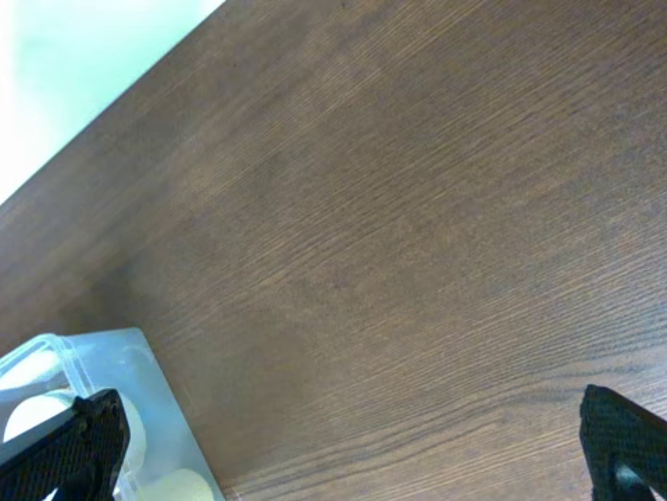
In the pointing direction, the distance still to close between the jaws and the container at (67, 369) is 20.6 cm.
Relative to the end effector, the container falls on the left.
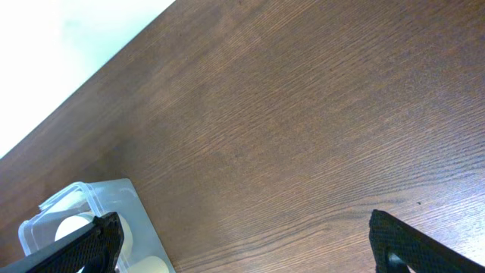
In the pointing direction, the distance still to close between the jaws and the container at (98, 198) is 21.9 cm.
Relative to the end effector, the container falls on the left.
